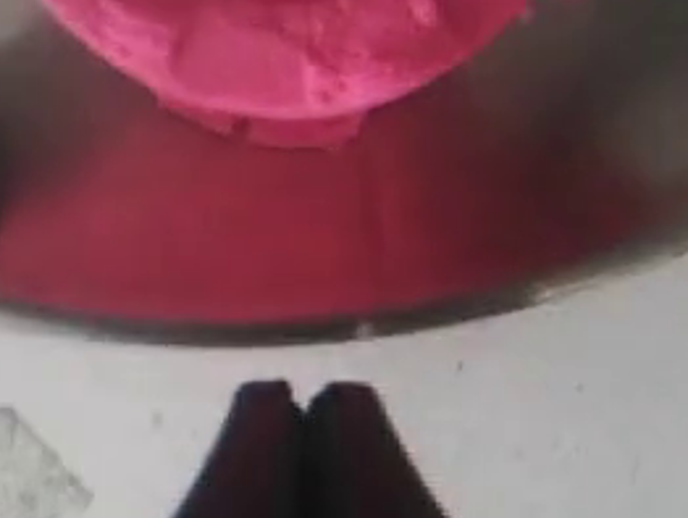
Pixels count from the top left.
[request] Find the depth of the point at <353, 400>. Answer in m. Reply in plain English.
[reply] 0.113 m from the camera.
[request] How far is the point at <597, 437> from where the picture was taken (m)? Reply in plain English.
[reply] 0.167 m or so.
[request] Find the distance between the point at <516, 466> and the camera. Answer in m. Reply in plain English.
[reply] That's 0.168 m.
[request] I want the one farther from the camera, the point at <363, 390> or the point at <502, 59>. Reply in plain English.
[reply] It's the point at <502, 59>.
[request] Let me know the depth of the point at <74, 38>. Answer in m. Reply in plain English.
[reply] That's 0.153 m.
